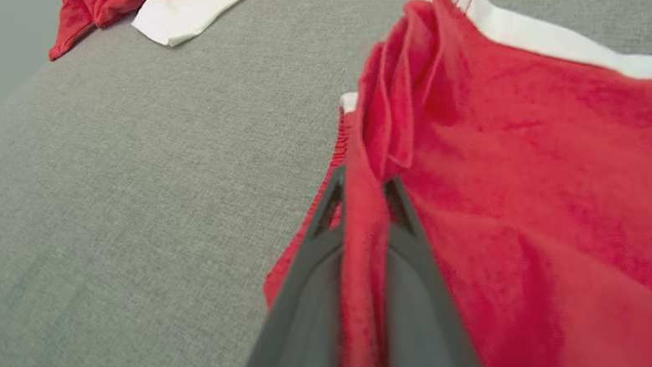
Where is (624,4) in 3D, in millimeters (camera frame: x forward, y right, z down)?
(197, 157, -93)

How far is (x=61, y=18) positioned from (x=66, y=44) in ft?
0.096

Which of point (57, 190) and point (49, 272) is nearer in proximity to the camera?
point (49, 272)

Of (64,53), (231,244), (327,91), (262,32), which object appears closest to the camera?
(231,244)

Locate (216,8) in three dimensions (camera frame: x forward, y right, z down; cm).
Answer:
(35.1, -9.5, -15.2)

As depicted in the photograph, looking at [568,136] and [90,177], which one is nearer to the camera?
[568,136]

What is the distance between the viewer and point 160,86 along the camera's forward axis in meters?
0.306

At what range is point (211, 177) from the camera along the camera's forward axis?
229mm

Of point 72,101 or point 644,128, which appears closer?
point 644,128

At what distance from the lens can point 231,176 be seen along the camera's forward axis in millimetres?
223

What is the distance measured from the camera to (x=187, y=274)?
0.657ft

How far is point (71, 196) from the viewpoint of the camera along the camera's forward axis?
271mm

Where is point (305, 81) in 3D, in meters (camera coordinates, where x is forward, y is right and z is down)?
(0.247, -0.012, -0.062)

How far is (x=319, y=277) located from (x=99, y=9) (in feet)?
1.565

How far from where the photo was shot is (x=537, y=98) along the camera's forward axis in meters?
0.163

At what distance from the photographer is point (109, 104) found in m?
0.321

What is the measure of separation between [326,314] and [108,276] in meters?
0.189

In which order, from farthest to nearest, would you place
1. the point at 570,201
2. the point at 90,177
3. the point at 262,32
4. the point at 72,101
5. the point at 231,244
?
the point at 72,101 > the point at 262,32 > the point at 90,177 > the point at 231,244 > the point at 570,201

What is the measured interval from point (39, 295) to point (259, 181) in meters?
0.139

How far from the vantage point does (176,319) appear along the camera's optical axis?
0.625 feet

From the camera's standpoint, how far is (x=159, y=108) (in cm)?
28.7

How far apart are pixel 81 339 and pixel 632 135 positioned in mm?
257

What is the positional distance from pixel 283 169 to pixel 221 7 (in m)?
0.207
